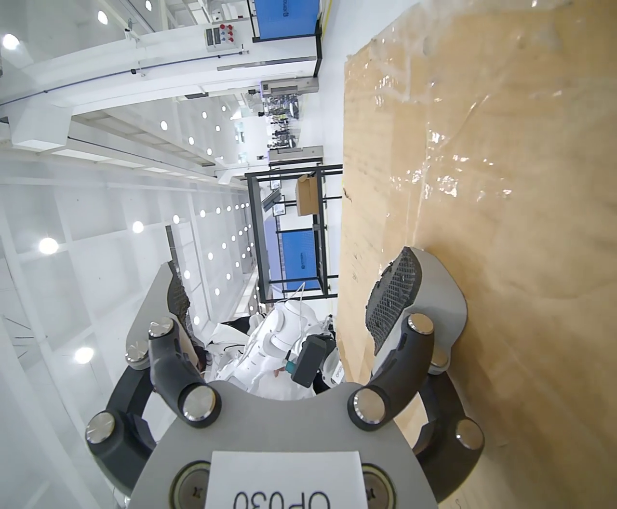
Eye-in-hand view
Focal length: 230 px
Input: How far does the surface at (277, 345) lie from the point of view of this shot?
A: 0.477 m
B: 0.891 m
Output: A
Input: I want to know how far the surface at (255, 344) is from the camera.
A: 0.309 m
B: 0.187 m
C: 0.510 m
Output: C
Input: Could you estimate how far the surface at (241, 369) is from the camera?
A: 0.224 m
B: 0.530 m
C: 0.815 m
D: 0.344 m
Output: B
